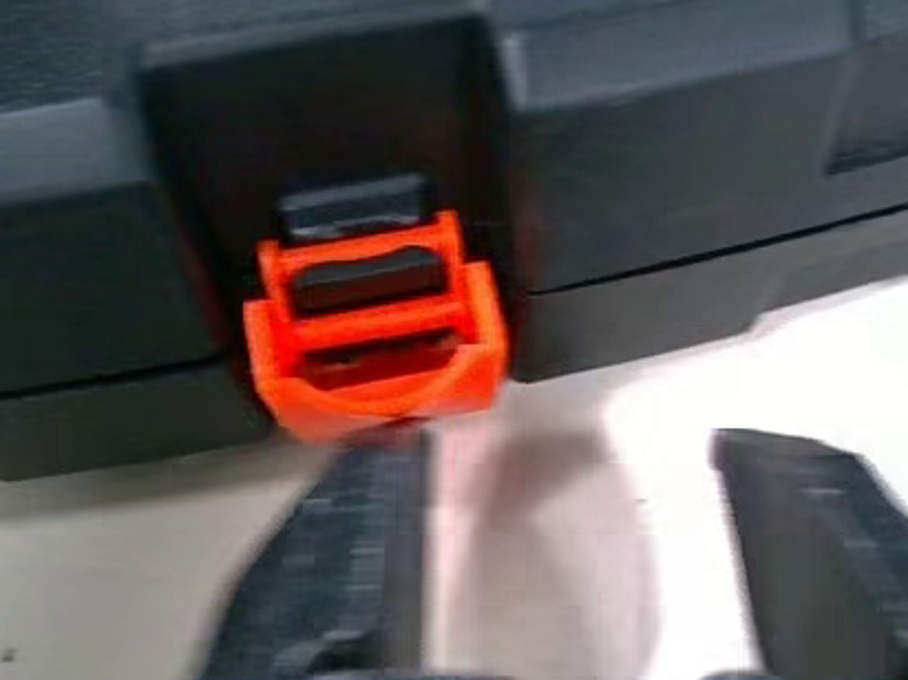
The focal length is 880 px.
Depth of the small orange latch @ (361, 349) from the viewer in inches? Around 4.0 in
Would you say the small orange latch @ (361, 349) is wider than 0.64 in? Yes
